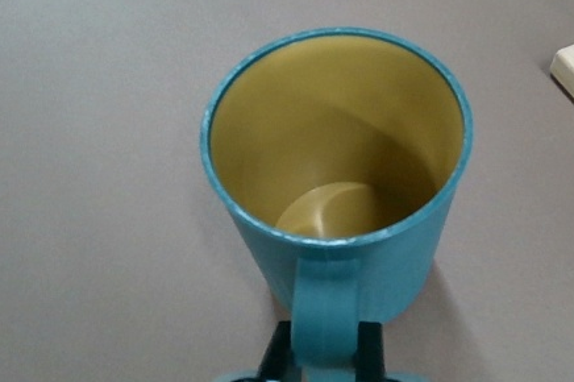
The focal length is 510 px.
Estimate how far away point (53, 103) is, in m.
0.295
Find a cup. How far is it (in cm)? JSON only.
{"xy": [336, 133], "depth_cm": 21.3}
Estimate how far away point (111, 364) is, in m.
0.219
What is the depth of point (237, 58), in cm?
31.0
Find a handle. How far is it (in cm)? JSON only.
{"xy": [324, 308], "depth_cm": 13.7}
